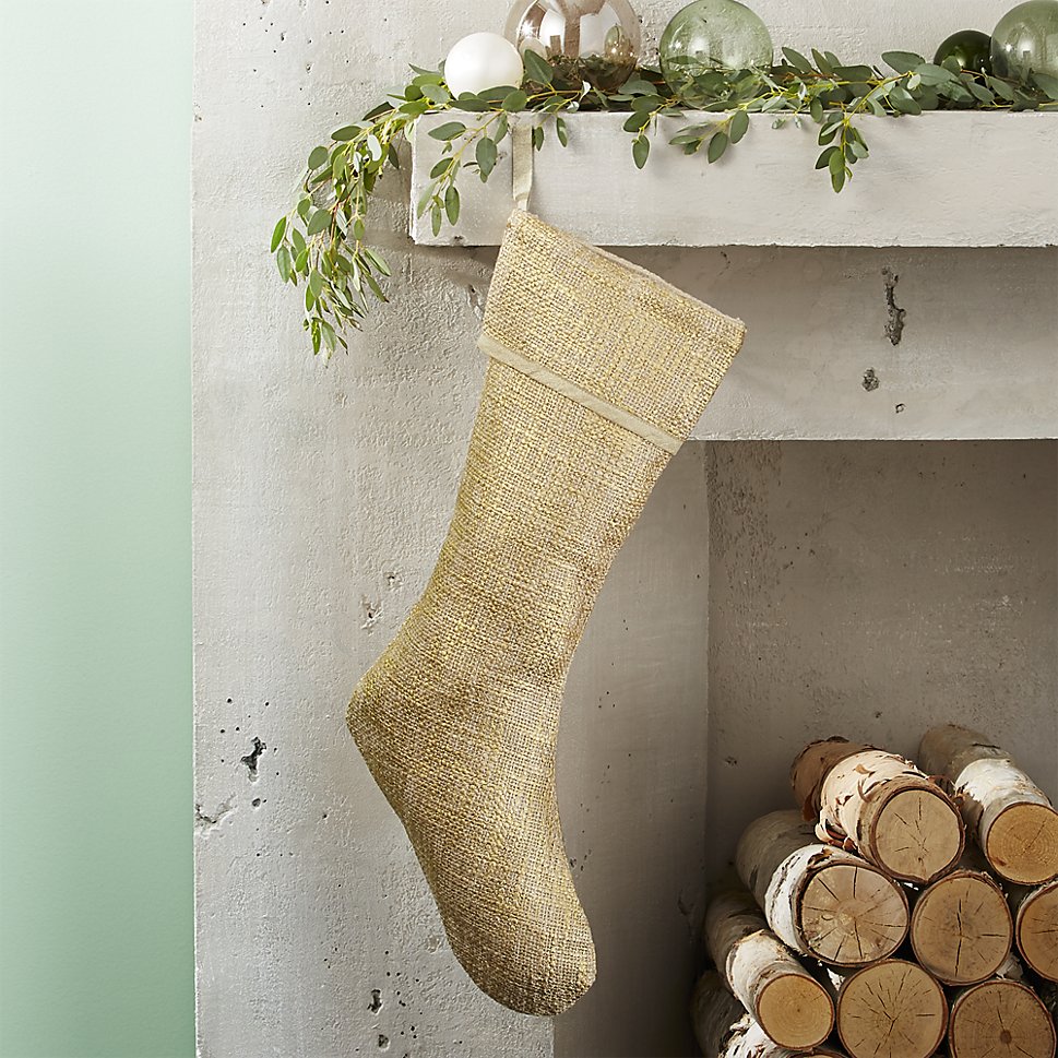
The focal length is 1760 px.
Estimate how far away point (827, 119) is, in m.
1.195
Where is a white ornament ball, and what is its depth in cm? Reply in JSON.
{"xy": [483, 63], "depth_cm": 120.6}
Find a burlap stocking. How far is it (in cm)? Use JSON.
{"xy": [529, 594], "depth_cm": 117.1}
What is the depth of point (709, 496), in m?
1.572
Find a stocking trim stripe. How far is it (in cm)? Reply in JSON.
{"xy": [580, 395], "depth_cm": 116.9}
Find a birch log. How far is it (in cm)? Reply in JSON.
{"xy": [820, 892], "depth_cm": 131.7}
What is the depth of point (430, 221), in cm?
122.4
